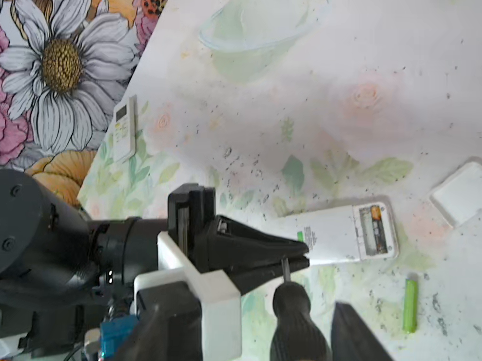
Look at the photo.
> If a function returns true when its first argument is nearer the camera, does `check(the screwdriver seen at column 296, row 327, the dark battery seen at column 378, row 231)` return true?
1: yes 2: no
1
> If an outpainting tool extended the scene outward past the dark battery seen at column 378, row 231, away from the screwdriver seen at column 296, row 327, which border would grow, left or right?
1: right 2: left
1
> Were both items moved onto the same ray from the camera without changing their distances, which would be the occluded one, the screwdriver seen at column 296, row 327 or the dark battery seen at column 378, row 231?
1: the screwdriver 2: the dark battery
2
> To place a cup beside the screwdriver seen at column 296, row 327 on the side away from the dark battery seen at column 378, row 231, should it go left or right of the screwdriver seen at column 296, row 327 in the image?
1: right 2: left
2
